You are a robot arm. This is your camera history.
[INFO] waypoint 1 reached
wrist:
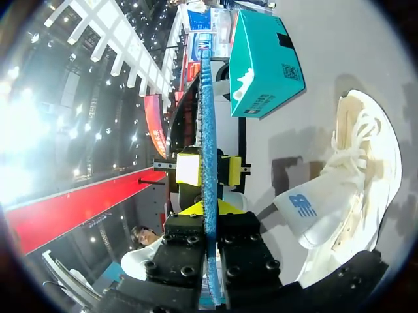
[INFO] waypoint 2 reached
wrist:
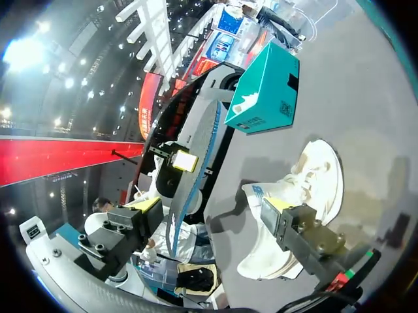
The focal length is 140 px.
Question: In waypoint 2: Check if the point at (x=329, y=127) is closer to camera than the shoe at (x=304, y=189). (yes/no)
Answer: No

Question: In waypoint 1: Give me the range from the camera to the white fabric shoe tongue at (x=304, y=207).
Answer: 0.3 ft

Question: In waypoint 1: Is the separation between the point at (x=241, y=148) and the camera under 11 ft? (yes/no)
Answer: Yes

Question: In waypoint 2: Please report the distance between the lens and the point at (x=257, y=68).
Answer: 1.8 ft

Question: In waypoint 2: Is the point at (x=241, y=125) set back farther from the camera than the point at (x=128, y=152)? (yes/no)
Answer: No

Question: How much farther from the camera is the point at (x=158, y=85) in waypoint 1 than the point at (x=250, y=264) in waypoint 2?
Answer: 20.2 ft

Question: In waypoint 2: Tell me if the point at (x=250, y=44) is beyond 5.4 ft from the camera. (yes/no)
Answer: Yes

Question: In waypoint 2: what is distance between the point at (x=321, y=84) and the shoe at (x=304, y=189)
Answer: 1.0 ft

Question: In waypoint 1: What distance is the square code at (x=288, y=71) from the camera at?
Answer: 0.8 ft

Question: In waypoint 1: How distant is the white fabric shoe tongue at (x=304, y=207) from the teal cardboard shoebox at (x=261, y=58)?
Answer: 1.0 ft

